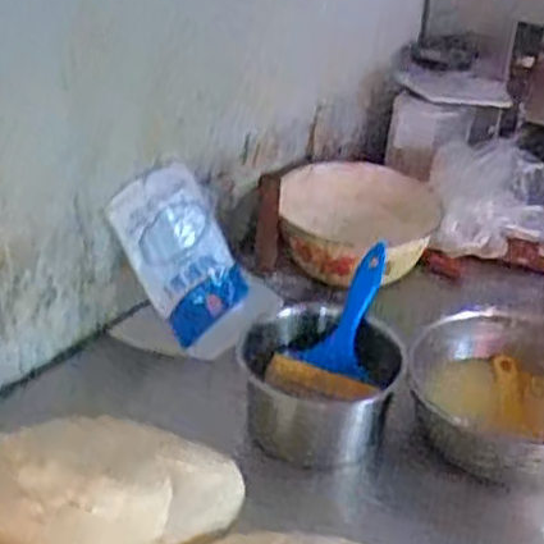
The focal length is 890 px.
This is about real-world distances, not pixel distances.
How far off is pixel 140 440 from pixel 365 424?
0.626 feet

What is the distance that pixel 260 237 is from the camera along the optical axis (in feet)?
3.490

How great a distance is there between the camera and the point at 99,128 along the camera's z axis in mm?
871

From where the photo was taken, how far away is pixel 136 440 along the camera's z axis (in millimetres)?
720

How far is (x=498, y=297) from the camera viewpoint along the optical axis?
108.6 cm

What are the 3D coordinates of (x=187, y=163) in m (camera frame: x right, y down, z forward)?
(-0.087, -0.113, 0.948)

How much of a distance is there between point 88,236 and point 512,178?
0.521 metres

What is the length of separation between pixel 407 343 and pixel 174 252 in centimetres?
26.0

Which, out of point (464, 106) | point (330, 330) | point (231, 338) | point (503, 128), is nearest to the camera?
point (330, 330)

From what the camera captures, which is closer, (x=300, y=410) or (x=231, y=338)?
(x=300, y=410)

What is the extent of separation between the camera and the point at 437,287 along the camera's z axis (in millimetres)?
1075

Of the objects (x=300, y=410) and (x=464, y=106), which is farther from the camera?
(x=464, y=106)

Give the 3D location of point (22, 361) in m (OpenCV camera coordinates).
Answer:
(-0.238, 0.086, 0.864)

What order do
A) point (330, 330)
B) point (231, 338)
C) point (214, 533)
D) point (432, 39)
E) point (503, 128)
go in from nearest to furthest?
1. point (214, 533)
2. point (330, 330)
3. point (231, 338)
4. point (503, 128)
5. point (432, 39)

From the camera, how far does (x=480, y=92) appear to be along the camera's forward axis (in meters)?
1.110

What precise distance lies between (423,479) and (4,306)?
1.344 ft

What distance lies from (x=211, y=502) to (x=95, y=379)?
0.254 m

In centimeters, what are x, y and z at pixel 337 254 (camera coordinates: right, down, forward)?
(7.2, -1.9, 97.4)

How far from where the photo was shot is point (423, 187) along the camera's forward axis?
41.31 inches

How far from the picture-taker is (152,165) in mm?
933

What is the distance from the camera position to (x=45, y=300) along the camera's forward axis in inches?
34.04

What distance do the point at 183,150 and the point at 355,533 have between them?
1.424ft

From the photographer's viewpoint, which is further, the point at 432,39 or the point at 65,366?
the point at 432,39
